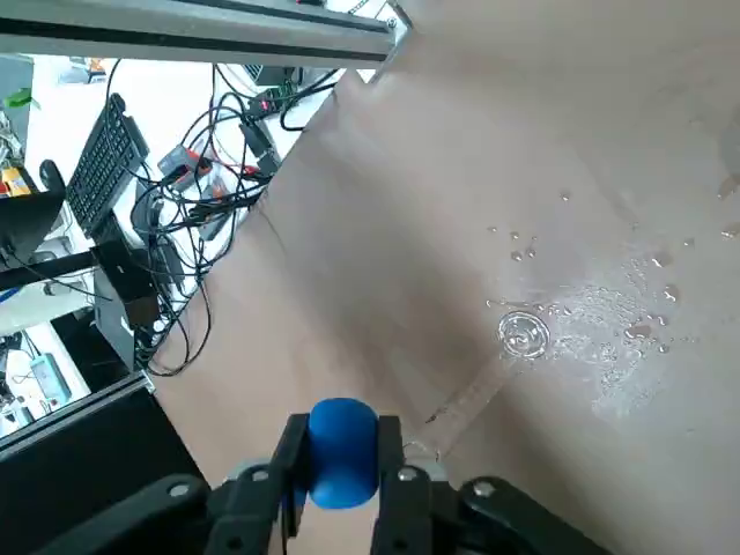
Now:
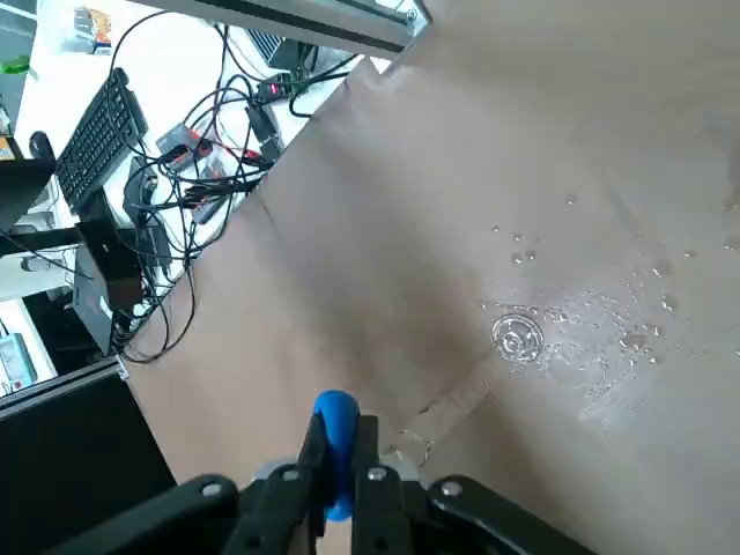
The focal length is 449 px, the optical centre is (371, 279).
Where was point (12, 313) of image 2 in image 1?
[41, 336]
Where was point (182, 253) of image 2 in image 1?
[193, 269]
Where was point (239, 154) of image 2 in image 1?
[238, 170]
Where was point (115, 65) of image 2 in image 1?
[110, 93]
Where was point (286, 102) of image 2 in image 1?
[277, 117]
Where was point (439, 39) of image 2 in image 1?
[423, 44]
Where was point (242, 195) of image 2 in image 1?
[244, 210]
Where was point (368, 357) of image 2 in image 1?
[380, 360]
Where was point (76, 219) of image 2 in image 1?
[91, 242]
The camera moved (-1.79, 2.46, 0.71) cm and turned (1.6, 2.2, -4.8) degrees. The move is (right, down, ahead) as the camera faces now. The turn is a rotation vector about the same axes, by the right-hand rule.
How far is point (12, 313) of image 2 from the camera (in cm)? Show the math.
Same point in image 1: (41, 336)
Lens distortion: small
With the camera's turn undone = (41, 336) rotated by (-1.6, -2.2, 4.8) degrees = (8, 321)
Disparity in y = 321 - 313 = 8 px, too small to triangulate
Depth ~ 179.4 cm
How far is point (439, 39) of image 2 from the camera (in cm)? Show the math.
Same point in image 1: (423, 44)
Lens distortion: small
With the camera's turn undone = (423, 44) rotated by (-1.6, -2.2, 4.8) degrees = (424, 65)
Disparity in y = 65 - 39 = 26 px
Pixels from centre = 65 - 279 = -214 px
Depth = (focal length * move down - pixels from centre * move ahead) / disparity = (449 * 2.46 - (-214) * 0.71) / 26 = (1104.54 - (-151.94)) / 26 = 1256.48 / 26 = 48.3 cm
